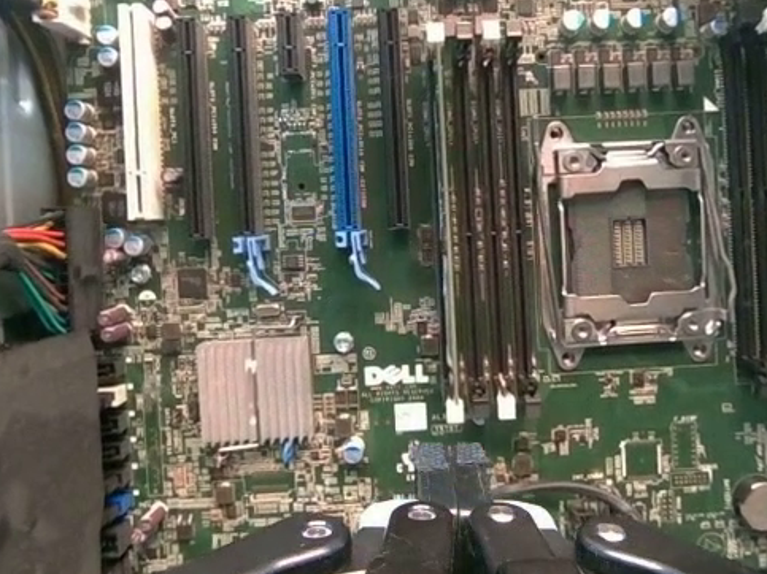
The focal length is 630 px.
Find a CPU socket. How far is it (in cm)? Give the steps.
Pixel: (628, 230)
Endpoints: (622, 141), (634, 343)
Size in the image = sqrt((634 - 622)^2 + (343 - 141)^2) = 202 px
Physical size: about 8.4 cm
Depth = focal length * physical size / size in the image = 630 * 8.4 / 202 = 26.2 cm
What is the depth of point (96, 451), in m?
0.231
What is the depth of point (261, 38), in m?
0.261
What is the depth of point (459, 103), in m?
0.261
